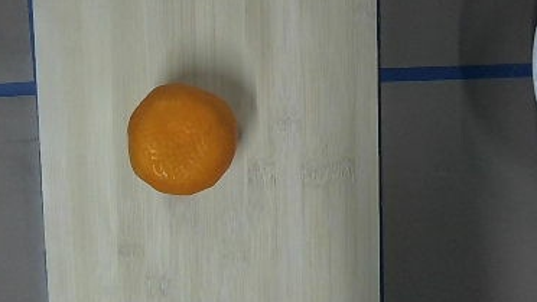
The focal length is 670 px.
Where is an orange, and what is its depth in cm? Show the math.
Position in the image: (182, 140)
Endpoints: (155, 190), (205, 90)
Apparent span = sqrt((205 - 155)**2 + (190 - 90)**2) = 112 px
Actual span ~ 7.0 cm
Depth = focal length * actual span / apparent span = 670 * 7.0 / 112 = 41.9 cm
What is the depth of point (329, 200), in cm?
47.9
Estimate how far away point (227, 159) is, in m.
0.42
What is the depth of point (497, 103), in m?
0.48
